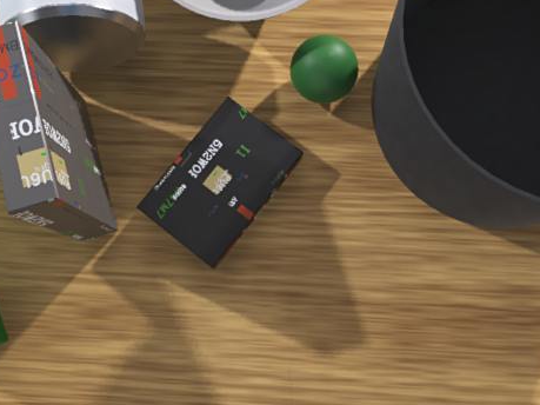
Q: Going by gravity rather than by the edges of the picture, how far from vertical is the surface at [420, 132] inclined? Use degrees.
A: 3°
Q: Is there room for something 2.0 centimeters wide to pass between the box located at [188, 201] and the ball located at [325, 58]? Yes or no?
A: yes
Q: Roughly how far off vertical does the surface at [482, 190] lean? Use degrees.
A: 3°
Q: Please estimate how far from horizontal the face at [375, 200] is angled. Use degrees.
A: 0°
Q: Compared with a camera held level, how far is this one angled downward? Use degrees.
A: 80°
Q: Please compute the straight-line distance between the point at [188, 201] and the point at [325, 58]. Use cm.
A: 11.8 centimeters
